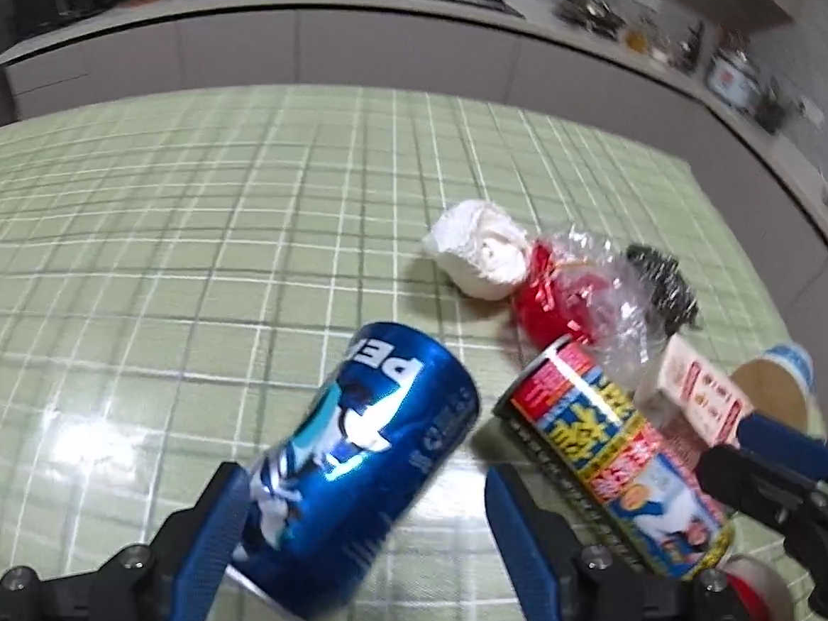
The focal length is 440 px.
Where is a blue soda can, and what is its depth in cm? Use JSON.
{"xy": [400, 402], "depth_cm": 14.2}
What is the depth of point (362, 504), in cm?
12.8
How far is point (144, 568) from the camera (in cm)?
6.9
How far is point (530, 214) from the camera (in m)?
0.31
